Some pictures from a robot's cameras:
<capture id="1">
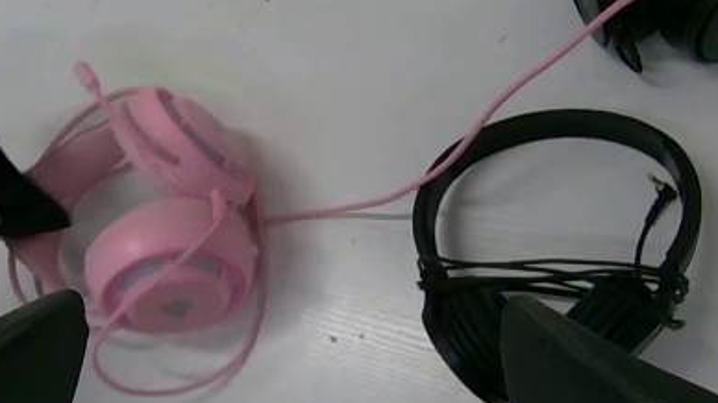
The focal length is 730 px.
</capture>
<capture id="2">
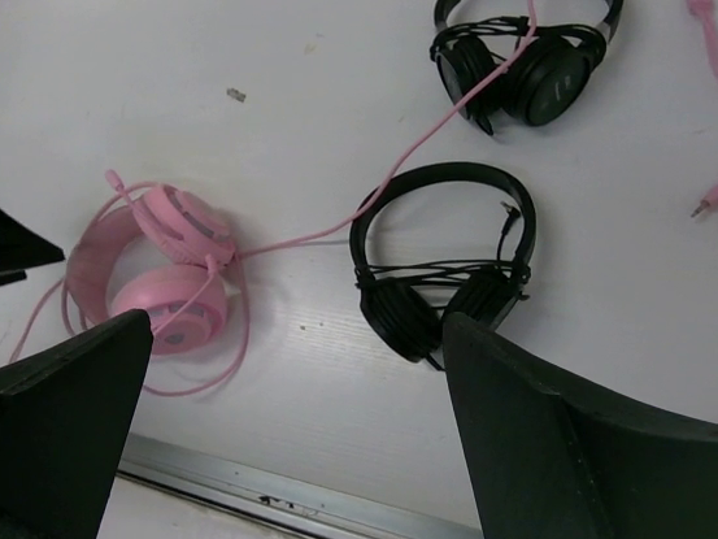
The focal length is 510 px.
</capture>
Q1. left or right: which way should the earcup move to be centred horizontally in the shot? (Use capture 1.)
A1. right

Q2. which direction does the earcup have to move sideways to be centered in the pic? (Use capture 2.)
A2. left

